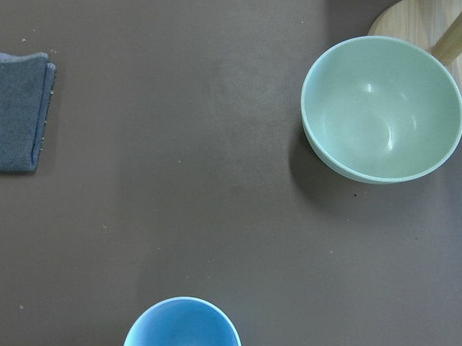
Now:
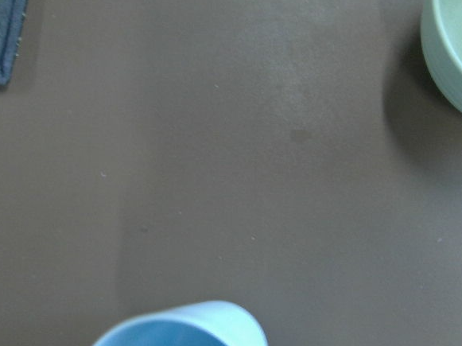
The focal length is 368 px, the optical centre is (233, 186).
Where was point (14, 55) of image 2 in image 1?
[40, 149]
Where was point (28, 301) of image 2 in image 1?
[56, 319]
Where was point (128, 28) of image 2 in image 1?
[118, 126]
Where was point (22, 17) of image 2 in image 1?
[44, 124]
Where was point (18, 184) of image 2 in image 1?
[46, 238]
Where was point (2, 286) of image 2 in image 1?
[37, 310]
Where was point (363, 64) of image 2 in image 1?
[274, 141]
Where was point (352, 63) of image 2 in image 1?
[268, 140]
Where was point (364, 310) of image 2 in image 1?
[286, 303]
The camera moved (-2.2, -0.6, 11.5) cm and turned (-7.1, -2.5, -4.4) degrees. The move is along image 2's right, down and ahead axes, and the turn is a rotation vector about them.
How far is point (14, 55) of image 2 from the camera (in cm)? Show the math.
Match in image 1: (40, 149)
Lens distortion: small
With the camera's turn undone = (40, 149) rotated by (7.1, 2.5, 4.4) degrees = (61, 89)
Shift in x = 61 − 14 = 47 px
Pixels from centre = 61 − 233 = -172 px
Depth = (focal length × move right − pixels from centre × move ahead) / shift = (368 × (-2.2) − (-172) × 11.5) / 47 = (-809.6 − (-1978)) / 47 = 1168.4 / 47 = 24.9 cm
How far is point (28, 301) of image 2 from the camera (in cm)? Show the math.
Match in image 1: (56, 319)
Lens distortion: small
With the camera's turn undone = (56, 319) rotated by (7.1, 2.5, 4.4) degrees = (73, 255)
Shift in y = 255 − 301 = -46 px
Pixels from centre = 255 − 186 = 69 px
Depth = (focal length × move down − pixels from centre × move ahead) / shift = (368 × (-0.6) − 69 × 11.5) / (-46) = (-220.8 − 793.5) / (-46) = -1014.3 / (-46) = 22.1 cm
